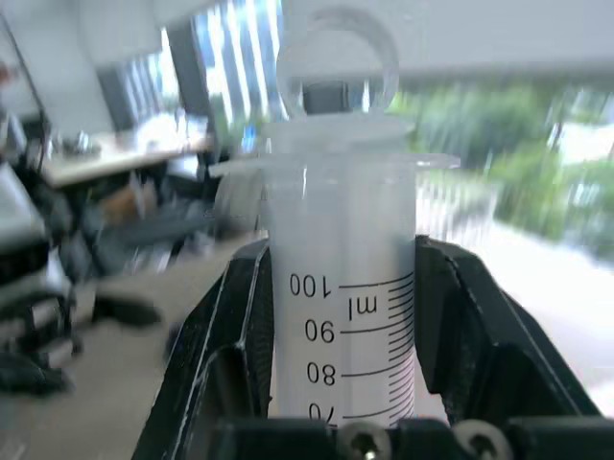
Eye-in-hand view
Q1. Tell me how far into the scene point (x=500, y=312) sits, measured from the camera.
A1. 6.4cm

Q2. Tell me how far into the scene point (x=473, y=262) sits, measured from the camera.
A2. 7.8cm

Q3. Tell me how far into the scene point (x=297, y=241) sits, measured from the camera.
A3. 8.4cm

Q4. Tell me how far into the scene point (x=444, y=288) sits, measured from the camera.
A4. 7.6cm

